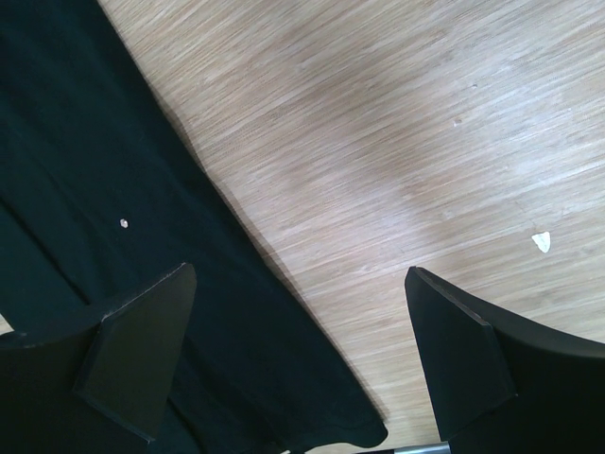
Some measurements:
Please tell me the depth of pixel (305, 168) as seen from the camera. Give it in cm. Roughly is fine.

Close to 24 centimetres.

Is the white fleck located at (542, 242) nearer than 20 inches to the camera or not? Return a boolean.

True

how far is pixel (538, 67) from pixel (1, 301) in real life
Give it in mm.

Roughly 481 millimetres in a straight line.

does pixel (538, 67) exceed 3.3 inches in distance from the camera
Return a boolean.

True

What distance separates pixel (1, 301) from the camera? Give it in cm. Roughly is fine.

The camera is 36 centimetres from pixel (1, 301).

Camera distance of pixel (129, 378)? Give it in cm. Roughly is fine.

Looks like 9 centimetres.

